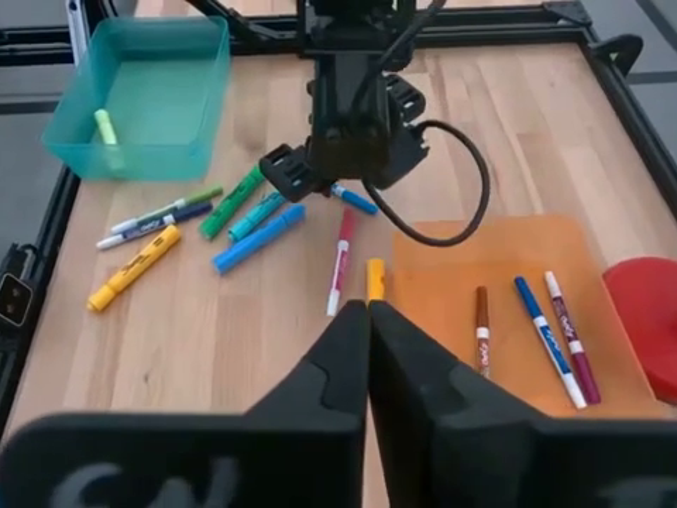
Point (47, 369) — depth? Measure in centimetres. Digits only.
44.2

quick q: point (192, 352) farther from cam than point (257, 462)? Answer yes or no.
yes

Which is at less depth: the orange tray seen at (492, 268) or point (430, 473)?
point (430, 473)

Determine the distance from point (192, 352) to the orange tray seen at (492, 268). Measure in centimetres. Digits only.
32.6

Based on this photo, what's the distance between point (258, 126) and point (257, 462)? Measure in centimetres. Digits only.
62.5

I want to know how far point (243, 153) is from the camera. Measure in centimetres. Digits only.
59.5

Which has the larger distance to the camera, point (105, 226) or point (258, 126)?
point (258, 126)

